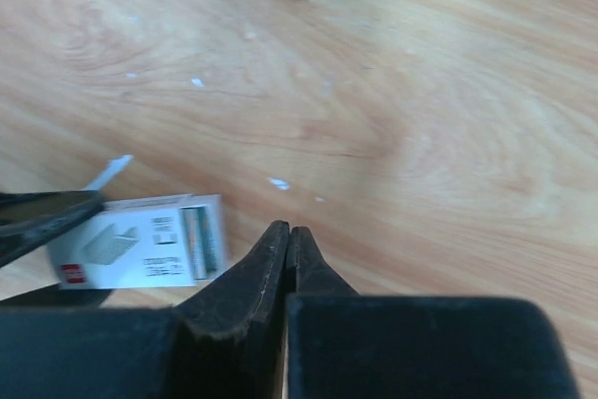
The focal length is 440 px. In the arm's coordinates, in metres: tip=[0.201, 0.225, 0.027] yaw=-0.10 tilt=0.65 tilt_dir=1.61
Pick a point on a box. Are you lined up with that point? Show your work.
Box: at (150, 243)
Spot straight below the gripper: (295, 218)
Offset right in the image: about -0.049 m
Offset up in the image: about -0.005 m
Image right, in the arm's axes = (cos(yaw), sin(yaw)) = (cos(-0.10), sin(-0.10)) = (0.995, -0.100)
Image up, in the arm's axes = (-sin(yaw), cos(yaw)) = (0.100, 0.995)
Move = offset right * image right + offset up * image up = -0.049 * (0.995, -0.100) + (-0.005) * (0.100, 0.995) = (-0.049, 0.000) m
Target = tip + move = (0.201, 0.225) + (-0.049, 0.000) = (0.152, 0.225) m
Distance to move = sqrt((-0.049)^2 + 0.000^2) = 0.049 m
Lined up (within 0.02 m)? 0.049 >= 0.02, so no
